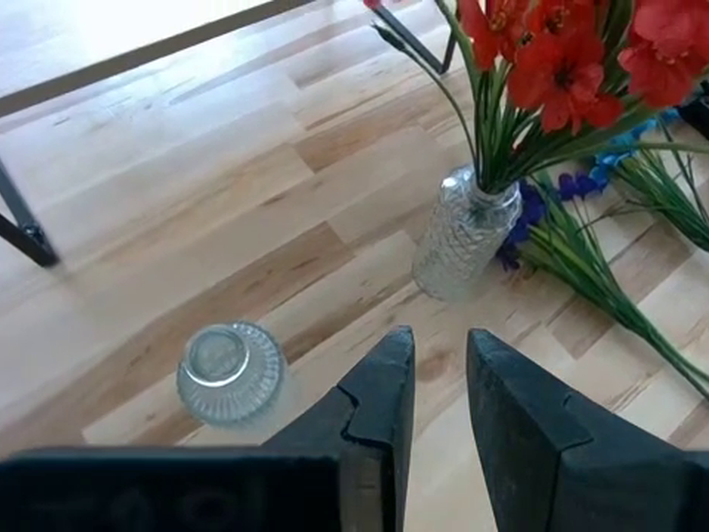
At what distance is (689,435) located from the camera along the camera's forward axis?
1.138 feet

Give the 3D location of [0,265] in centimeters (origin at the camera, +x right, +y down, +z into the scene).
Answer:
(-26.3, 0.0, 38.3)

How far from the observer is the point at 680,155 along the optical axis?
0.465 m

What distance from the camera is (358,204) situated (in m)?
0.423

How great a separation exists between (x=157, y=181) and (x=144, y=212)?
0.103 ft

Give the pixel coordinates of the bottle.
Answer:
(228,374)

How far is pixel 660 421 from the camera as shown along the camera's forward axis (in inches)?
13.81

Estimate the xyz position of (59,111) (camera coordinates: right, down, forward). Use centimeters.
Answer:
(-25.9, -13.6, 44.8)

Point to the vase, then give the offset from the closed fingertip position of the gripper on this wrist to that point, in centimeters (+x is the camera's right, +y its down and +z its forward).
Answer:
(466, 235), offset (4.7, -3.8, 17.9)

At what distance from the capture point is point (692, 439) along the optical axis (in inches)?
13.61

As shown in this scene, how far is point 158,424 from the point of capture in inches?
13.36

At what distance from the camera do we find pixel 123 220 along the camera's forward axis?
405 millimetres

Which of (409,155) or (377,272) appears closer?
(377,272)

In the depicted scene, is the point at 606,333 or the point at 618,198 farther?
the point at 618,198

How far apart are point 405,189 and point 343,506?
1.336ft

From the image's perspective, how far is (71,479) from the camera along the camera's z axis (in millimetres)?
36

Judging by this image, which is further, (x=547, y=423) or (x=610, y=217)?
(x=610, y=217)

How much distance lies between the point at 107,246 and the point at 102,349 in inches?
3.33

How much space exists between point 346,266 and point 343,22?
290 mm
